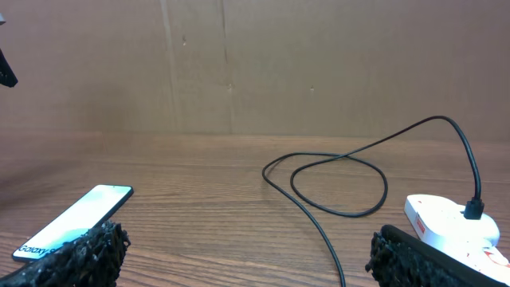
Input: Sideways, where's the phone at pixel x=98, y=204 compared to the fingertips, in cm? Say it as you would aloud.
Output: left twenty-five centimetres
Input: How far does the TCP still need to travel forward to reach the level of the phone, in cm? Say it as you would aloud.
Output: twenty-six centimetres
